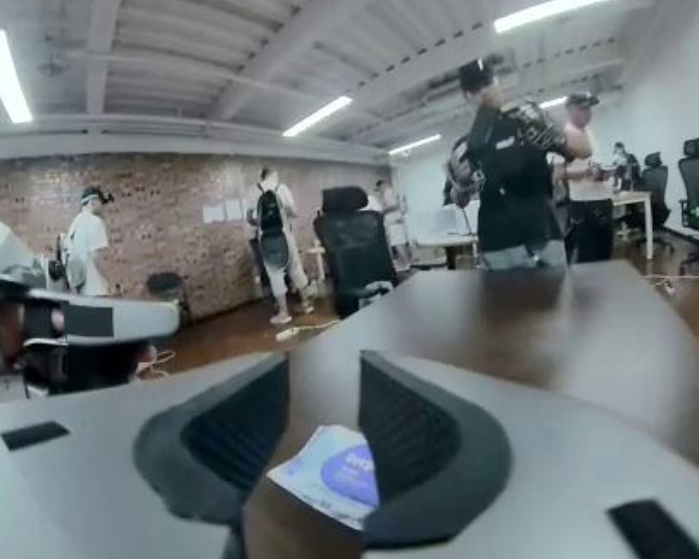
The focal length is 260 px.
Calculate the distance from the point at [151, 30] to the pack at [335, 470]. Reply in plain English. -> ~2.99 meters
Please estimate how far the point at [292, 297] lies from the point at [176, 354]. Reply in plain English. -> Best guess: 1.77 meters.
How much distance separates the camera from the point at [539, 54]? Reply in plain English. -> It's about 2.48 meters away.
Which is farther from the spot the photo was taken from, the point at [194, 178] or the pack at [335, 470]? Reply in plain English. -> It would be the point at [194, 178].
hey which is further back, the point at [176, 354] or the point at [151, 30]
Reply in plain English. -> The point at [176, 354], by depth.
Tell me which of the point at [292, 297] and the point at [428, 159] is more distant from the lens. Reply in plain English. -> The more distant is the point at [428, 159].
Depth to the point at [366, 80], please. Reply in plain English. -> Roughly 3.04 meters from the viewpoint.
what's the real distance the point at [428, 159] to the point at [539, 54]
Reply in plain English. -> The distance is about 2.89 meters.
